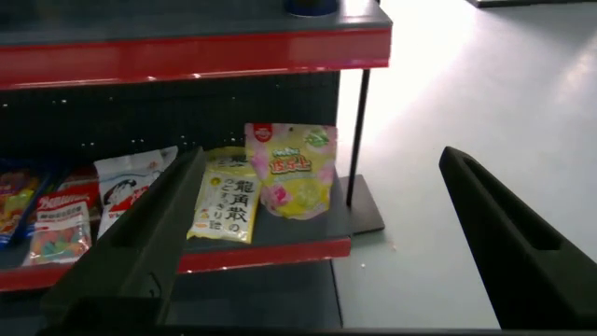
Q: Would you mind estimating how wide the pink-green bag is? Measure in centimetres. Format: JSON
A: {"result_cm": 15.1}
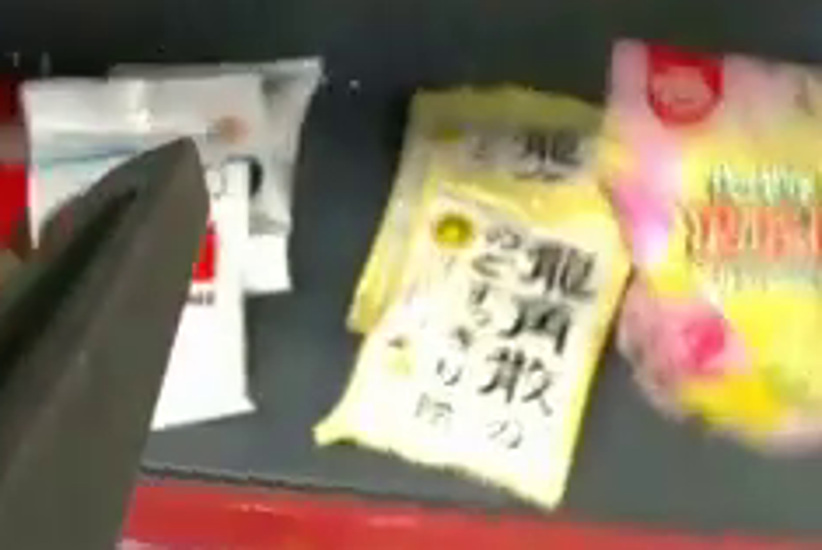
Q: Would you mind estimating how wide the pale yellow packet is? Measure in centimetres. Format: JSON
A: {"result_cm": 11.6}
